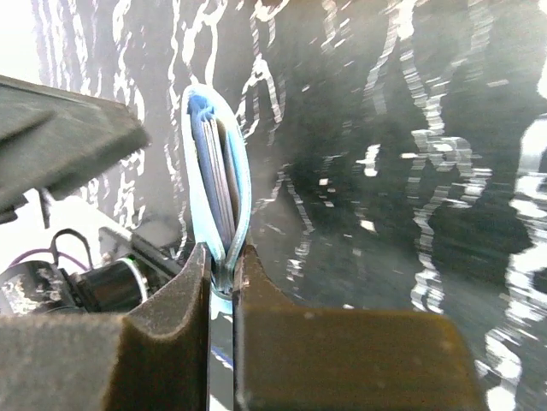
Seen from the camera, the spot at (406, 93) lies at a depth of 173 mm.
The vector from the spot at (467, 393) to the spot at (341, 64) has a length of 182 mm.
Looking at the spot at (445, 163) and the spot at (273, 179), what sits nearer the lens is the spot at (445, 163).
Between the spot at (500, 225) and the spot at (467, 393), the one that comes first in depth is the spot at (467, 393).
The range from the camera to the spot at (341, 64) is 190 mm.
